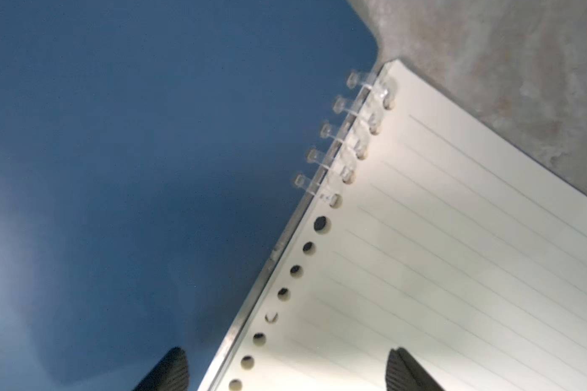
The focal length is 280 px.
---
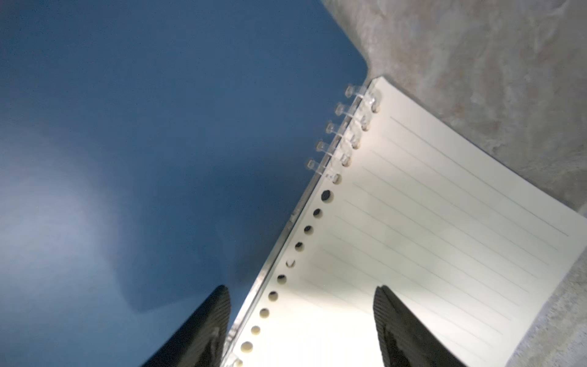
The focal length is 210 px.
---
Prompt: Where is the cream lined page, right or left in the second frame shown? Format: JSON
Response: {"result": "right"}

